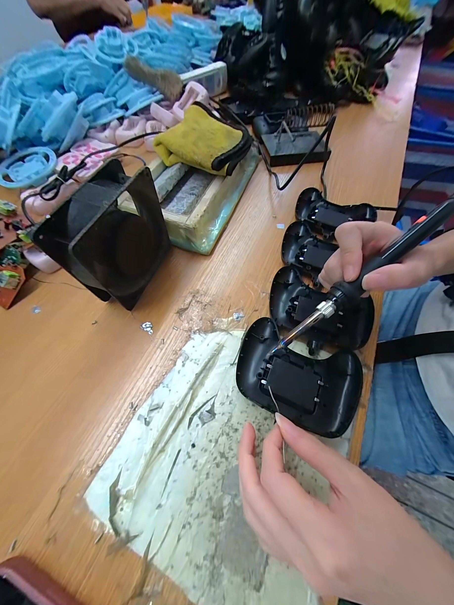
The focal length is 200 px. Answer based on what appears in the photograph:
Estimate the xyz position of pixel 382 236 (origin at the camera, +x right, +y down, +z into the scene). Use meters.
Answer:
(0.128, -0.055, 0.162)

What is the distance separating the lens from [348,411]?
0.195 metres

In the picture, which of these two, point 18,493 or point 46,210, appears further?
point 46,210

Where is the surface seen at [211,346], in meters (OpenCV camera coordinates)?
(-0.019, 0.052, 0.233)

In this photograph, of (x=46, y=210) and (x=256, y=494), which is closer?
(x=256, y=494)

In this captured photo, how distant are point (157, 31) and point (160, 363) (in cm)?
95.7

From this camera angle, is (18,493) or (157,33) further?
(157,33)

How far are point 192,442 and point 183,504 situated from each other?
0.044 m

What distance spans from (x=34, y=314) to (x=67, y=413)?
0.447 ft

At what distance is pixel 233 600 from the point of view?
0.146 m

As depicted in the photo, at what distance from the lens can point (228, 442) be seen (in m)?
0.191

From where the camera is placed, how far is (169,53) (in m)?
0.516

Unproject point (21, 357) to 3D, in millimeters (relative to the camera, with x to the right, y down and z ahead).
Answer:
(-242, 64, 231)

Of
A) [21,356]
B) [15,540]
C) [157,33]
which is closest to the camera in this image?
[15,540]

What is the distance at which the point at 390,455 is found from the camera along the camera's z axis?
0.995 feet

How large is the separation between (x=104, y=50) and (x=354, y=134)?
0.686 m

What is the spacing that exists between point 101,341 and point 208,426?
0.528 feet

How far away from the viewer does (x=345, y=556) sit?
99mm

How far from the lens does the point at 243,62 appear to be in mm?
524

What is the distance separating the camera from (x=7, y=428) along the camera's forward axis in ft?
0.659

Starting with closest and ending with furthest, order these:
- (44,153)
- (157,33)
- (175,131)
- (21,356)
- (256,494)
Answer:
(256,494) < (21,356) < (175,131) < (44,153) < (157,33)

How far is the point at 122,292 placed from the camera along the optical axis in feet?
0.754

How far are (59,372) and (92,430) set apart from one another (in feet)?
0.261
